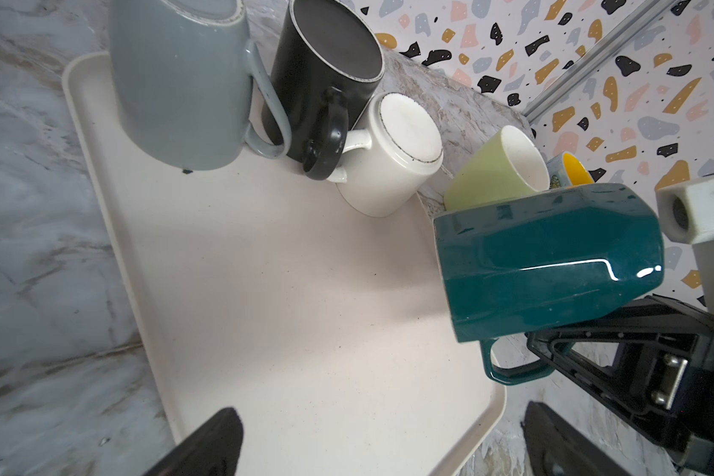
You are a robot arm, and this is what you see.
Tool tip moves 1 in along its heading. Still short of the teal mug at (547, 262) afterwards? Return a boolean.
true
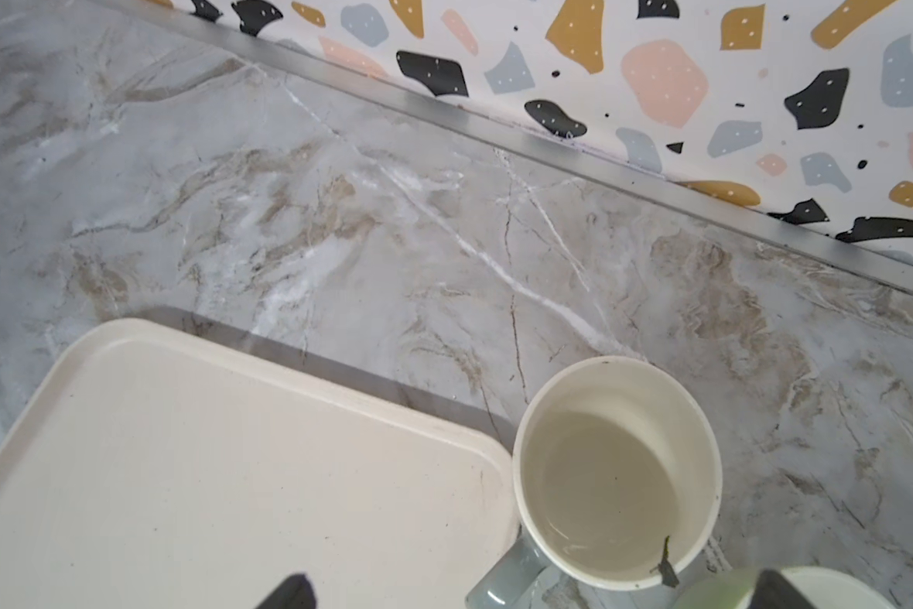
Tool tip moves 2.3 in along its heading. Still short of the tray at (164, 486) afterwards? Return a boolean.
true
